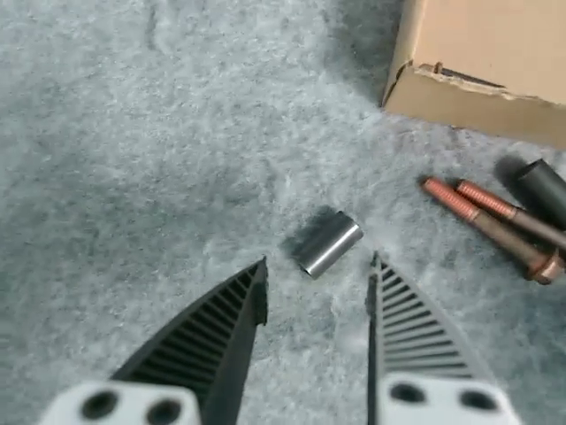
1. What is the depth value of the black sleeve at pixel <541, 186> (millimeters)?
about 192 mm
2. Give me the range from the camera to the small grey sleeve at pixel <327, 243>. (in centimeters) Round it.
about 19 cm
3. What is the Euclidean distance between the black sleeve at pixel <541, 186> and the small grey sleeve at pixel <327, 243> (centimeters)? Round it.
about 11 cm
